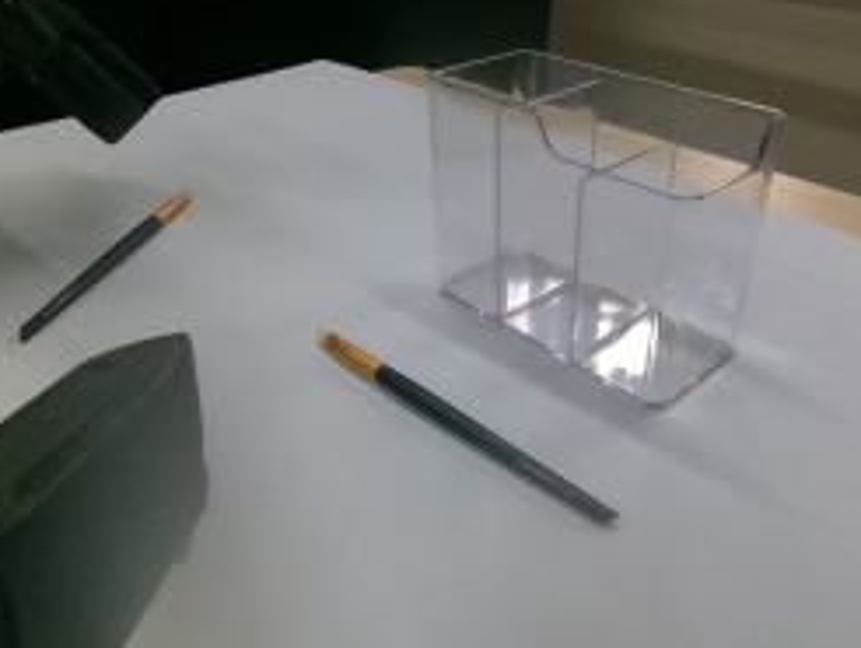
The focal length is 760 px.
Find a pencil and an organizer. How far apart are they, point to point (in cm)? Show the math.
Pencil: at (348, 352), depth ≈ 30.5 cm
Organizer: at (593, 292), depth ≈ 28.0 cm
Offset in the image plane ≈ 9.7 cm
Depth offset = 30.5 - 28.0 = 2.5 cm
Distance = √(offset in the image plane² + depth offset²) = √(9.7² + 2.5²) = 10.0 cm
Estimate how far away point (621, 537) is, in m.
0.232
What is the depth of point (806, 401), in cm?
28.7
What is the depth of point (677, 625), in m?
0.206
